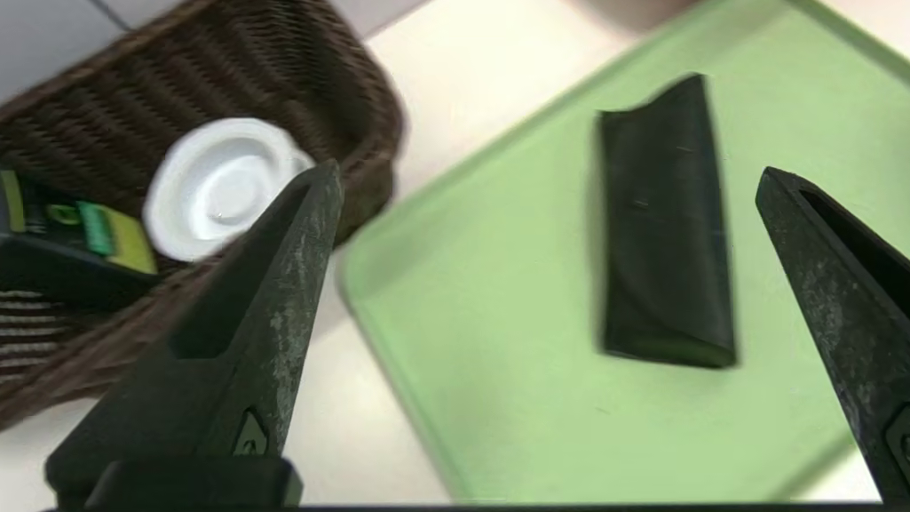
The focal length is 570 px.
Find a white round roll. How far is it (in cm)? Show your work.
Pixel: (217, 188)
Endpoints: (151, 243), (274, 126)
Apparent size = √((274 - 151)² + (243 - 126)²) = 170 px
Physical size ≈ 10.6 cm
Depth = focal length · physical size / apparent size = 570 · 10.6 / 170 = 35.5 cm
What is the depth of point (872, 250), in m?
0.09
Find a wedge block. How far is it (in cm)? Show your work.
Pixel: (667, 231)
Endpoints: (648, 100), (669, 363)
Apparent size = √((669 - 648)² + (363 - 100)²) = 264 px
Physical size ≈ 15.8 cm
Depth = focal length · physical size / apparent size = 570 · 15.8 / 264 = 34.1 cm
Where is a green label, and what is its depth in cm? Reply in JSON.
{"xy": [97, 229], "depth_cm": 36.0}
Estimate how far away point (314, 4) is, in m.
0.35
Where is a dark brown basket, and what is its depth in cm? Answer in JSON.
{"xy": [114, 124], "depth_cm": 38.9}
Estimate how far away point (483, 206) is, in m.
0.39
